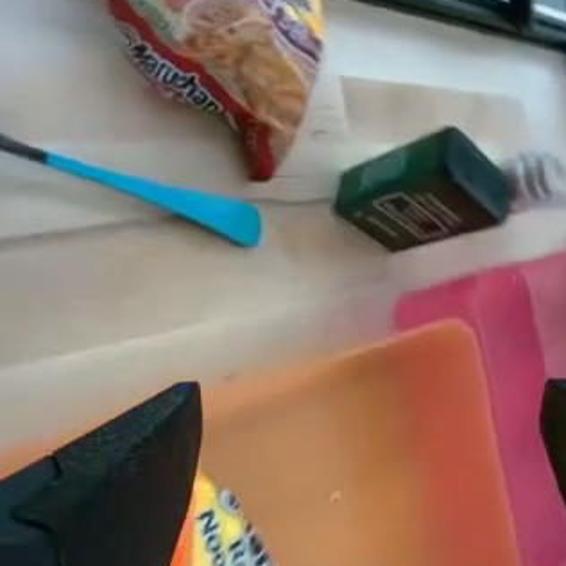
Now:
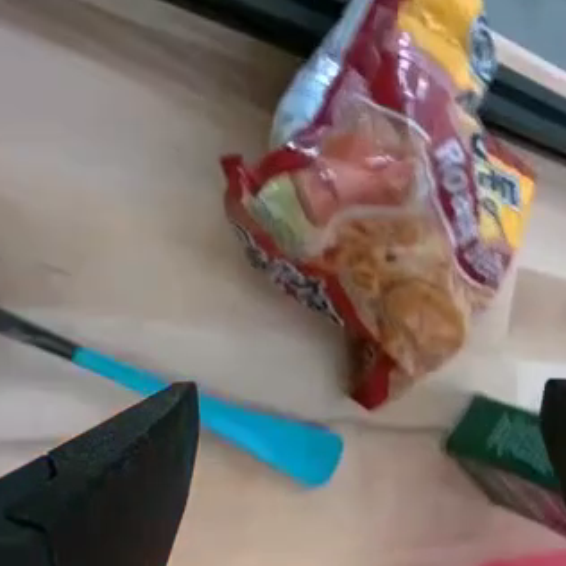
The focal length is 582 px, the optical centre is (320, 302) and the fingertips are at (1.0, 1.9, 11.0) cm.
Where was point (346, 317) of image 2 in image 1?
[221, 99]
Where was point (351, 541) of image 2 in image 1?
[295, 287]
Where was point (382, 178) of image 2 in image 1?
out of view
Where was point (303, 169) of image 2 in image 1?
out of view
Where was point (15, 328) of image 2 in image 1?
[0, 141]
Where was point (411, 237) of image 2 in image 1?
[239, 14]
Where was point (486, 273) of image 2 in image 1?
[300, 40]
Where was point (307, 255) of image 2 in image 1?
[175, 40]
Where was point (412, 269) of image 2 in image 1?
[248, 35]
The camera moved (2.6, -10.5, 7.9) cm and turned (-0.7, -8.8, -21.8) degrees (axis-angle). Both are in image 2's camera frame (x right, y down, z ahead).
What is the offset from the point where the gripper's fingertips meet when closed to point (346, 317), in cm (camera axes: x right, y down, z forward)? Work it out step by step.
Match in image 1: (221, 99)
Lens distortion: small
Corrected for the turn = (221, 99) rotated by (0.7, 8.8, 21.8) degrees = (392, 86)
Parallax in y = 86 - 317 = -231 px
Pixels from centre = 86 - 302 = -216 px
Depth = (focal length * move down - pixels from centre * move ahead) / parallax = (582 * (-10.5) - (-216) * 7.9) / (-231) = (-6111 - (-1706.4)) / (-231) = -4404.6 / (-231) = 19.1 cm
Right of the camera = (x - centre x) * depth / focal length = (346 - 320) * 19.1 / 582 = 0.9 cm
Down from the camera = (y - centre y) * depth / focal length = (317 - 302) * 19.1 / 582 = 0.5 cm
From the fingertips = (right, down, depth) - fingertips = (0.9, 0.5, 19.1) - (1.0, 1.9, 11.0) = (-0.1, -1.4, 8.1) cm
Would the fingertips close on that exact spot? no
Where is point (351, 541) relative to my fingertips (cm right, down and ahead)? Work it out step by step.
Match in image 1: (295, 287)
Lens distortion: small
Corrected for the turn = (295, 287) rotated by (0.7, 8.8, 21.8) degrees = (391, 289)
Parallax in y = 289 - 541 = -252 px
Pixels from centre = 289 - 302 = -13 px
Depth = (focal length * move down - pixels from centre * move ahead) / parallax = (582 * (-10.5) - (-13) * 7.9) / (-252) = (-6111 - (-102.7)) / (-252) = -6008.3 / (-252) = 23.8 cm
Right of the camera = (x - centre x) * depth / focal length = (351 - 320) * 23.8 / 582 = 1.3 cm
Down from the camera = (y - centre y) * depth / focal length = (541 - 302) * 23.8 / 582 = 9.8 cm
From the fingertips = (right, down, depth) - fingertips = (1.3, 9.8, 23.8) - (1.0, 1.9, 11.0) = (0.3, 7.9, 12.8) cm
Would the fingertips close on that exact spot? no
